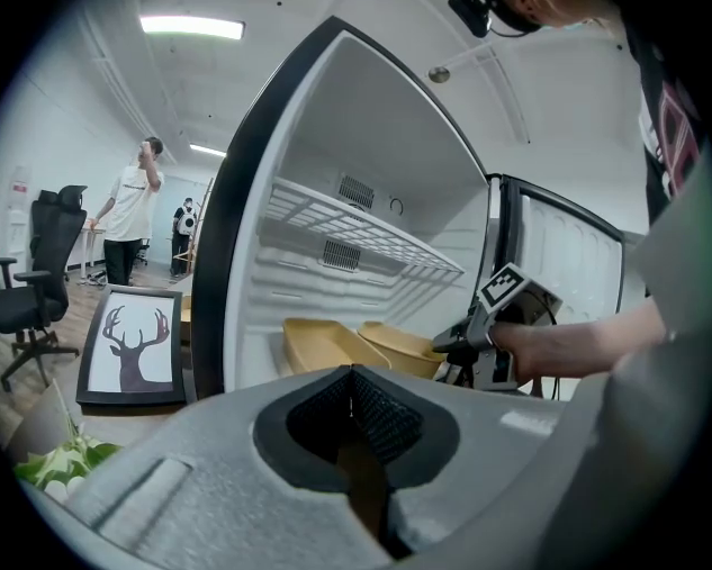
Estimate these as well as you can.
**Between the spot at pixel x=384, y=418 and the spot at pixel x=418, y=306, what's closest to the camera?**
spot at pixel x=384, y=418

**How far would I have to move to get from the spot at pixel x=384, y=418 to the spot at pixel x=430, y=225 in a straight line in cm? Roughly is fine.**
42

**Looking at this photo, what's the depth of the spot at pixel x=430, y=225 in cm? Roughly is fine.**
39

**Estimate how far the spot at pixel x=255, y=341 lies from the spot at pixel x=418, y=306 in the physical scene. (in cm) Roughly is fine.**
35

**How much distance separates the camera from the spot at pixel x=233, y=389 in cm? Roughly is fine.**
10

